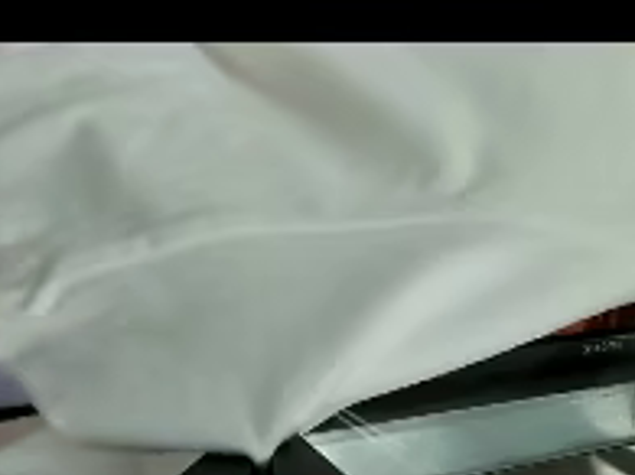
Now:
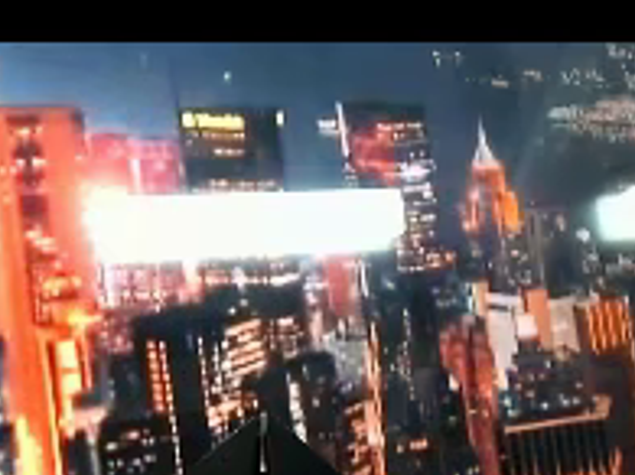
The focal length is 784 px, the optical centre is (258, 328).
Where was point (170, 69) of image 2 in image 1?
out of view
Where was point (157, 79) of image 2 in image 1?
out of view
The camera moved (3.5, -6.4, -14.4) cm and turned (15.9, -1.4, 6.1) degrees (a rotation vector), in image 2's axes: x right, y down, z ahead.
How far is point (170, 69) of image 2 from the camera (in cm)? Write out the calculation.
Same point in image 1: out of view, so can't triangulate
Depth ≈ 50.3 cm
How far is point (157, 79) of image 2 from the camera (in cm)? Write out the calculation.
Same point in image 1: out of view, so can't triangulate
Depth ≈ 50.0 cm
